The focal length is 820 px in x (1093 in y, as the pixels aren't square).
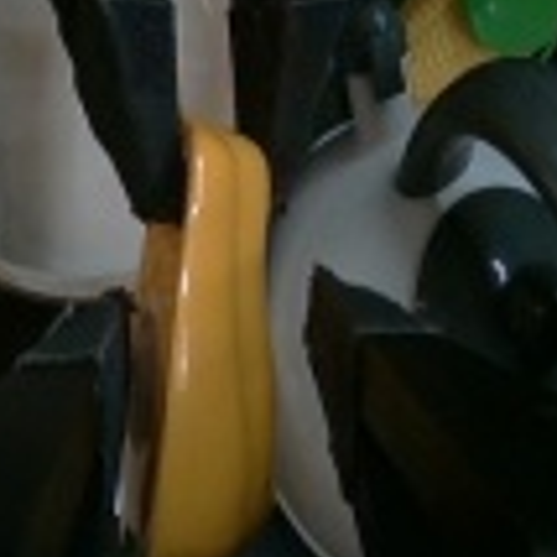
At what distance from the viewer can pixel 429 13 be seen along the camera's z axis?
26.6 cm

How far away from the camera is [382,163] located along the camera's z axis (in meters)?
0.236

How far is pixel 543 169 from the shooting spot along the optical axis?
192 millimetres

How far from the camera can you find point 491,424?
0.314 feet

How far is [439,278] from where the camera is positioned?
22.1 centimetres

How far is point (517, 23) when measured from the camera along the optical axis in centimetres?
26.9

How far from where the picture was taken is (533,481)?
3.40 inches

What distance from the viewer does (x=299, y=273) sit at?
239mm

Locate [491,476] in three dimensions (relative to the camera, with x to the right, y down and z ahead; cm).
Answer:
(2.1, 1.5, 8.7)

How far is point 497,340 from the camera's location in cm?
21.5
